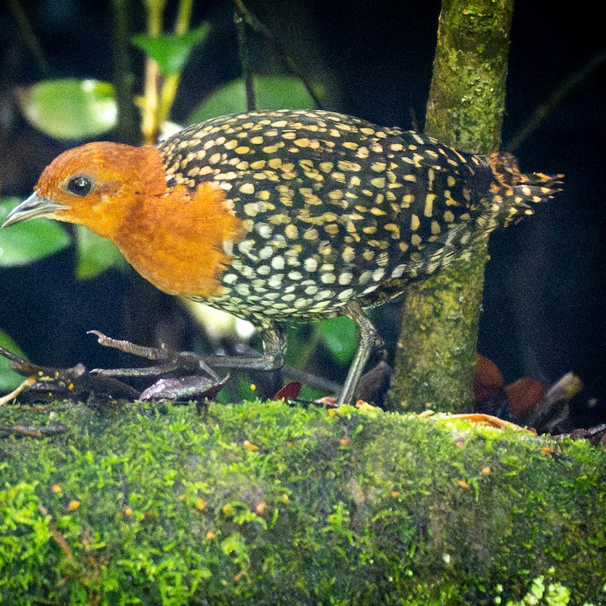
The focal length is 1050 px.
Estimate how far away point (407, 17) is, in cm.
47.2
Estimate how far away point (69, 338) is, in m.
0.54
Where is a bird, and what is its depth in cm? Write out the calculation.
Location: (290, 214)
Edges: (12, 214), (554, 196)
Size in pixels = √((554 − 12)² + (214 − 196)²) = 542 px
Real size ≈ 20.9 cm
Distance = focal length × real size / size in pixels = 1050 × 20.9 / 542 = 40.5 cm
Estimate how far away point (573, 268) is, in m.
0.49
